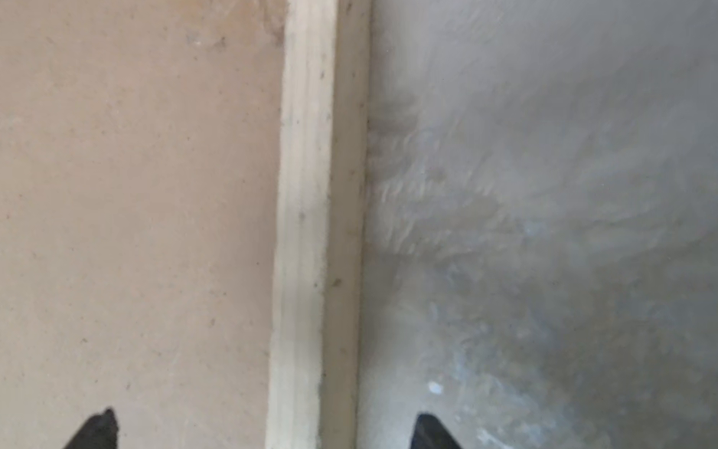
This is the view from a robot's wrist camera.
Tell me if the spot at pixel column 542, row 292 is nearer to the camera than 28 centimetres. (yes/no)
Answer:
Yes
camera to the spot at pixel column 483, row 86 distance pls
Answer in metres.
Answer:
0.123 metres
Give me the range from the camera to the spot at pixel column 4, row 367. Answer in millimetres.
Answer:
164 millimetres
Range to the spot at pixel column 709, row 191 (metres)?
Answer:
0.109 metres
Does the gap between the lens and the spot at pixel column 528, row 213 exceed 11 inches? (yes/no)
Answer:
No
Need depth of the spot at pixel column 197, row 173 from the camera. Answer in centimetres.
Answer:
13.9 centimetres
